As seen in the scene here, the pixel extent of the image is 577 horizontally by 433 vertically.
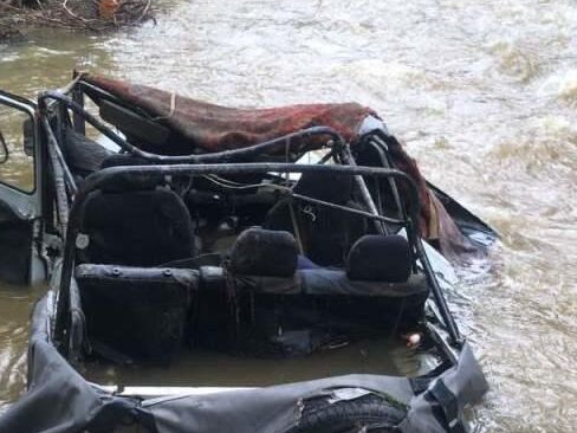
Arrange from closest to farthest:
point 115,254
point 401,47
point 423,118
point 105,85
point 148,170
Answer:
1. point 148,170
2. point 115,254
3. point 105,85
4. point 423,118
5. point 401,47

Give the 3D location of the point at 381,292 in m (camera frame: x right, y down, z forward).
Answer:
(0.55, 0.45, 5.46)

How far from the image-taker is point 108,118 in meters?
7.59

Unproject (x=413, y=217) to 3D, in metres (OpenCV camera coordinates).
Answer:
(0.74, 0.00, 5.53)

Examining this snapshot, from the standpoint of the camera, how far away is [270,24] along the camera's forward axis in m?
16.4

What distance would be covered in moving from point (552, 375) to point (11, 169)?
13.7ft

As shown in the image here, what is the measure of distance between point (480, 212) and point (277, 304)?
3.83 metres

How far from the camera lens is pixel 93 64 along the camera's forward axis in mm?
13757

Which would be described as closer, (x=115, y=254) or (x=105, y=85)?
(x=115, y=254)

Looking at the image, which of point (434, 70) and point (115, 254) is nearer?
point (115, 254)

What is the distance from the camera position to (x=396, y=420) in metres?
4.54

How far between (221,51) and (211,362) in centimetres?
946

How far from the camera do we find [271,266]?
211 inches

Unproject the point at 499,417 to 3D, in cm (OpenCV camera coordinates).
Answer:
(128, 121, 555)

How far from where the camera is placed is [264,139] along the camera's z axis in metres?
6.94

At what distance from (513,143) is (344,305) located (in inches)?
218

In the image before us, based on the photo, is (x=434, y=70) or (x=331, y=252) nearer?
(x=331, y=252)

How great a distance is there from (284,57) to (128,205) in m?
9.01

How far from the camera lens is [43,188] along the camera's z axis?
6604 millimetres

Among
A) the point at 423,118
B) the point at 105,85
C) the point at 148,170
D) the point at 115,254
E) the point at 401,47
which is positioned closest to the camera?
the point at 148,170

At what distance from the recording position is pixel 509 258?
791cm

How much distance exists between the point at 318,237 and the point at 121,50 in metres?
8.94

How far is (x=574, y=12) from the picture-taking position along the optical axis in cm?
1595
